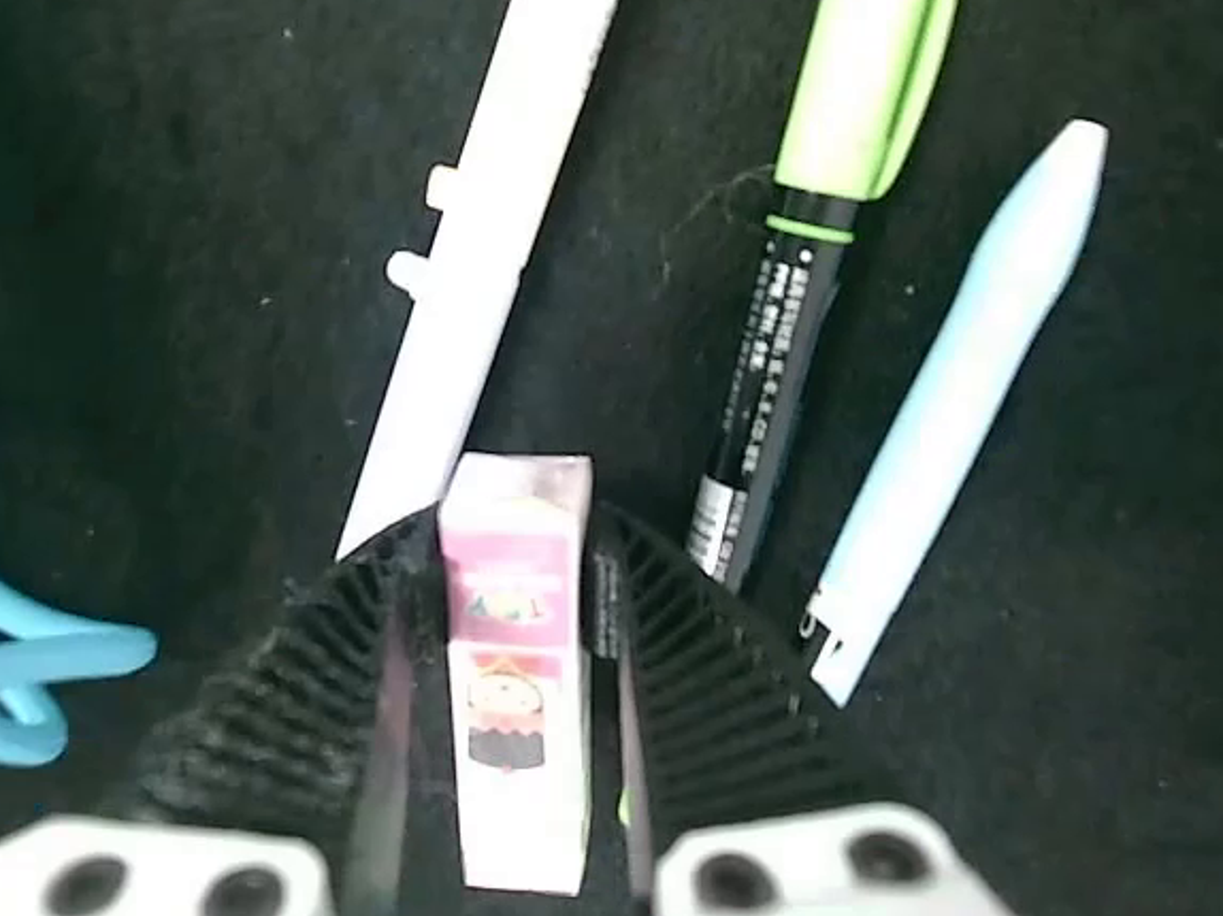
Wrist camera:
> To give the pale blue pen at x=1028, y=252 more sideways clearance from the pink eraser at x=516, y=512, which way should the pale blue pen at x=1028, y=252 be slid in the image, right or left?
right
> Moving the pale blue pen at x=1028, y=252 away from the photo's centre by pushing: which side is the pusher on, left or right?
left
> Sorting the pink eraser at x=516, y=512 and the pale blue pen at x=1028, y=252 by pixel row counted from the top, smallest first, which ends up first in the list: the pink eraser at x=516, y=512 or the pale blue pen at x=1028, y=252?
the pale blue pen
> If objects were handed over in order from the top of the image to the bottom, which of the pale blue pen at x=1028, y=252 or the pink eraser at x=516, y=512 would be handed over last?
the pink eraser
